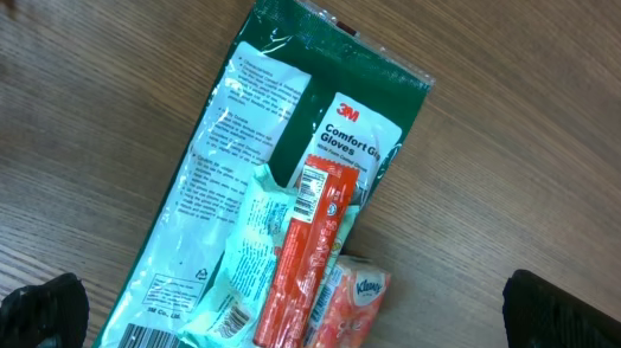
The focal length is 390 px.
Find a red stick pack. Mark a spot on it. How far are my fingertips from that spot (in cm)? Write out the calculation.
Where the fingertips would meet: pixel (300, 295), depth ≈ 9.5 cm
Red stick pack: pixel (328, 178), depth ≈ 23.0 cm
Ahead = object depth − fingertip depth = 23.0 − 9.5 = 13.5 cm
Right of the fingertips ≈ 1.6 cm
Down from the fingertips ≈ -2.3 cm
Total distance = √(ahead² + right² + down²) = √(13.5² + 1.6² + (-2.3)²) = 13.8 cm
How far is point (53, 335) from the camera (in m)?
0.073
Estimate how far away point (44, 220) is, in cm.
23.9
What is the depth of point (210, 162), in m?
0.243
